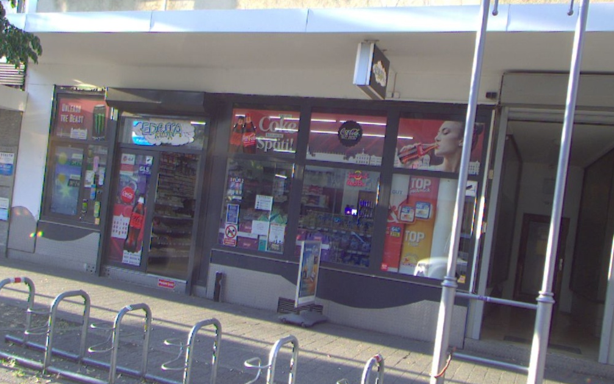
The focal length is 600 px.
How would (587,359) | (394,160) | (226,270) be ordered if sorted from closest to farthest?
(587,359) → (394,160) → (226,270)

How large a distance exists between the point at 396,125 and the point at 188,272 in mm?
5127

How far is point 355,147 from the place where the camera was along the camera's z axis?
29.6ft

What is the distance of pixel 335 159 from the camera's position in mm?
9117

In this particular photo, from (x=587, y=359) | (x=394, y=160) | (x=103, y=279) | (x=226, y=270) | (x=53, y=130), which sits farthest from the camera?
(x=53, y=130)

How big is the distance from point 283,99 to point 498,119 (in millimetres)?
3217

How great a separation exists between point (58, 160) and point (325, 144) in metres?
5.31

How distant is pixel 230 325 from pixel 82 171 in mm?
4782

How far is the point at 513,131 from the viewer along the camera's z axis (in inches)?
389

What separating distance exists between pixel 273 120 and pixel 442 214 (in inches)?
117

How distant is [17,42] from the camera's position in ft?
22.7

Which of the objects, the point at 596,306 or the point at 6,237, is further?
the point at 6,237

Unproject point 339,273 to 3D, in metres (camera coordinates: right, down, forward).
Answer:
(0.49, 1.17, 8.92)

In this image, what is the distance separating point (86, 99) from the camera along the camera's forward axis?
11.0 metres

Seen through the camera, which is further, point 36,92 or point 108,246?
point 36,92

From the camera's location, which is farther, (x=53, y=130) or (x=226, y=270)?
(x=53, y=130)

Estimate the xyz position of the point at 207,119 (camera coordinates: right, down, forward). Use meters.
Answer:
(-1.64, -1.13, 9.92)

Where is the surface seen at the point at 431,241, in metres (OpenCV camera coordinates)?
(1.78, 0.68, 8.63)

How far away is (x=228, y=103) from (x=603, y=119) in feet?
18.0

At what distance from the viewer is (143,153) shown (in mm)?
10459

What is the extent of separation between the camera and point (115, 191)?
10.6 meters

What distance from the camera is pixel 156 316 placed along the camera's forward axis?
26.0ft

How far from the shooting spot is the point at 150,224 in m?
10.3
